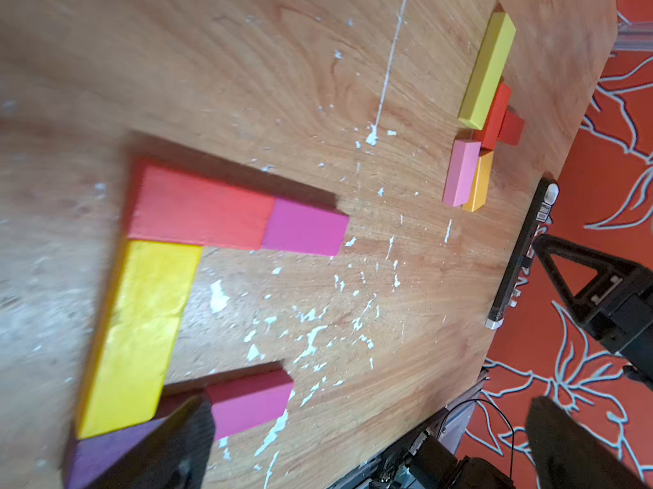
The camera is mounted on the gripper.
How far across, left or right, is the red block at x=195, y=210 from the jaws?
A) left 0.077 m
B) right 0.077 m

A

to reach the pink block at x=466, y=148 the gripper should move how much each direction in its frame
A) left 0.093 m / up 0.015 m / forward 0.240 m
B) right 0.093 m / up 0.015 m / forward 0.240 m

B

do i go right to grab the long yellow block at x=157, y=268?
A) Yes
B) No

B

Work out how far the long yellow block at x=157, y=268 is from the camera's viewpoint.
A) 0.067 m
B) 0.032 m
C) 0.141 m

C

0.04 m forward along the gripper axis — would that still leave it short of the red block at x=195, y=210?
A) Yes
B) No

A

